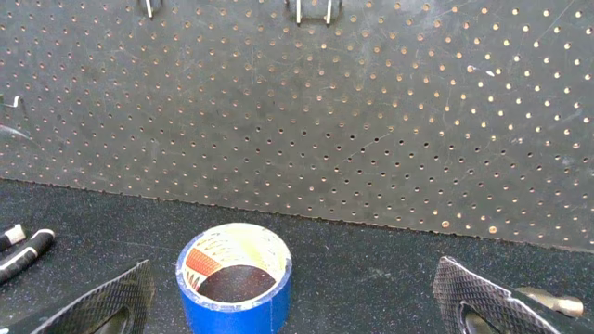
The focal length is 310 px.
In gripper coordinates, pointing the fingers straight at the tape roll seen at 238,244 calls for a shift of 2 in to the left and 5 in down.
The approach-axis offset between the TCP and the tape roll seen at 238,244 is 6 in.
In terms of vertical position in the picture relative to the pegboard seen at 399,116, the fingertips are further down.
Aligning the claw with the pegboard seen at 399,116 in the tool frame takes 4 in to the right and 1 in down.
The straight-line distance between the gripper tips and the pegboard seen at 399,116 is 10 in.
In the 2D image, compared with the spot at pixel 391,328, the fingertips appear higher.
